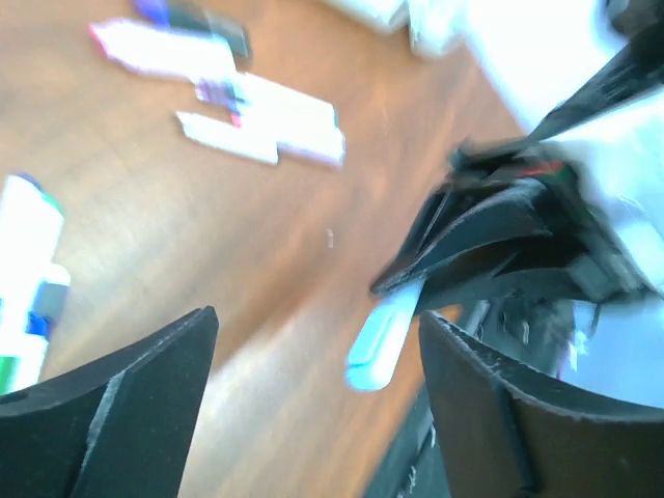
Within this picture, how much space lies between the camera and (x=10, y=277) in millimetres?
232

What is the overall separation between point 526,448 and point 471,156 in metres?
0.19

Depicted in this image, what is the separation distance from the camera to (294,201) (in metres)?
0.36

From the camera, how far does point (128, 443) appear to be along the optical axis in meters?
0.09

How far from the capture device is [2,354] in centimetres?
21.5

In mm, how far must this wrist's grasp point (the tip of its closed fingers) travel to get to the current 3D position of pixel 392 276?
101

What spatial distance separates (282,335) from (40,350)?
15.6cm

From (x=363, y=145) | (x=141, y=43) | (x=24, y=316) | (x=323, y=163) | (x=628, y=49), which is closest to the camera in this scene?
(x=628, y=49)

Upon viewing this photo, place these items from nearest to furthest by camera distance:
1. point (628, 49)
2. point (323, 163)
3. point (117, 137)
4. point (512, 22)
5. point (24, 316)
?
1. point (628, 49)
2. point (24, 316)
3. point (117, 137)
4. point (323, 163)
5. point (512, 22)

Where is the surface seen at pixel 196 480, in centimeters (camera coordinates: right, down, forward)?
(-9.2, 14.8, 25.9)

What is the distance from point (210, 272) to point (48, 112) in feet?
0.49

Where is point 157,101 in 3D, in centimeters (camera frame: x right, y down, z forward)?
(-14.0, -11.7, 31.0)

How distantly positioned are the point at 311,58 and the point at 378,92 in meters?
0.09

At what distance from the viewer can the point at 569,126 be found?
19.6 cm

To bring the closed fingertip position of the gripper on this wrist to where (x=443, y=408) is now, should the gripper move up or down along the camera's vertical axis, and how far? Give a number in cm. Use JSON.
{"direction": "down", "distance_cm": 2.0}

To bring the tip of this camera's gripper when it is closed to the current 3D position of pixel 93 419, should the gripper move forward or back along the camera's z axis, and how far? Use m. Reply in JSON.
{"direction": "back", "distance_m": 0.075}

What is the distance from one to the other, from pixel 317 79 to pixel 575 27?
42.6 centimetres

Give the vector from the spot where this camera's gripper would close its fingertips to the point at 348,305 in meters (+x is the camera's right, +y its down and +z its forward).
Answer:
(0.017, 0.023, 0.215)

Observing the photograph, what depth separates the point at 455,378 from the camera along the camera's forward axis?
4.09 inches

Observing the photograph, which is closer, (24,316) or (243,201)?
(24,316)

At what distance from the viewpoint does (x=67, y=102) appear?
0.27 meters

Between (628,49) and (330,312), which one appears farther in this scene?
(330,312)

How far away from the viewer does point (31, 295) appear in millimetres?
230

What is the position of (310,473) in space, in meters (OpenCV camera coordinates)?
(-0.021, 0.167, 0.303)

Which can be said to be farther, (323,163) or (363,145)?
(363,145)

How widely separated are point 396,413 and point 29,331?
284 mm

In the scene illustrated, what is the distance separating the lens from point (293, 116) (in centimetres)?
38.0
